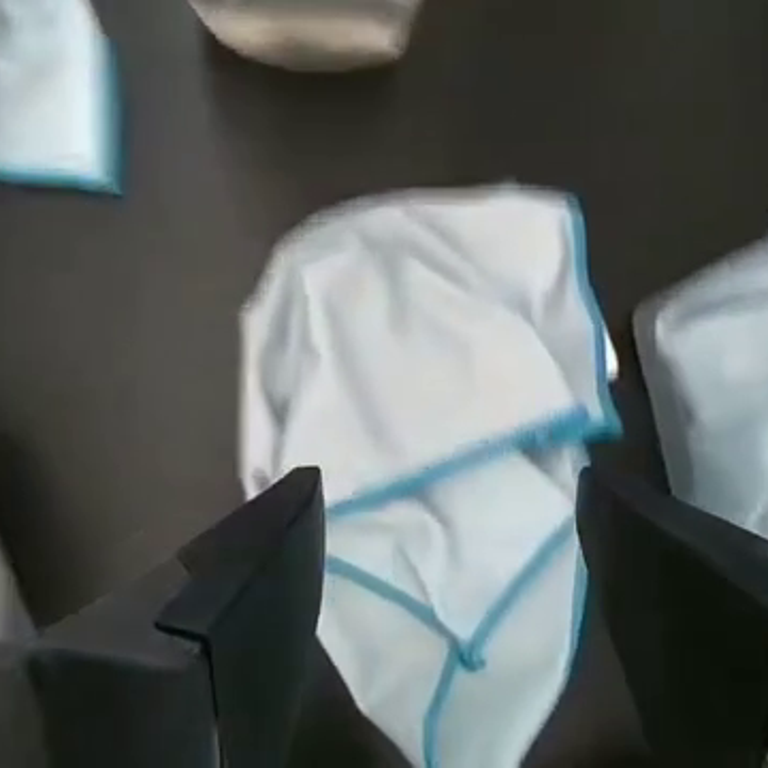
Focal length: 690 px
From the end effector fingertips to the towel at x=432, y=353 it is 19 centimetres.
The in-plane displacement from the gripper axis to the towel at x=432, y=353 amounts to 1 centimetre right and 3 centimetres down.
